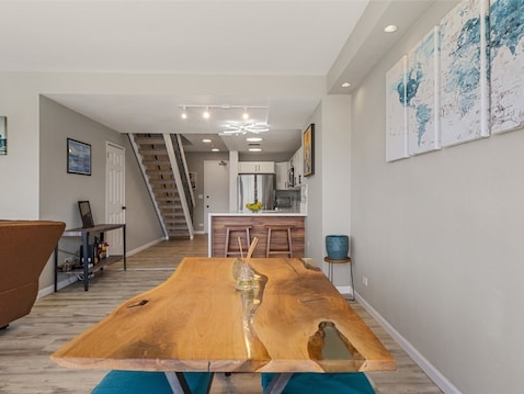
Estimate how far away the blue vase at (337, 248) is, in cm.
356.2
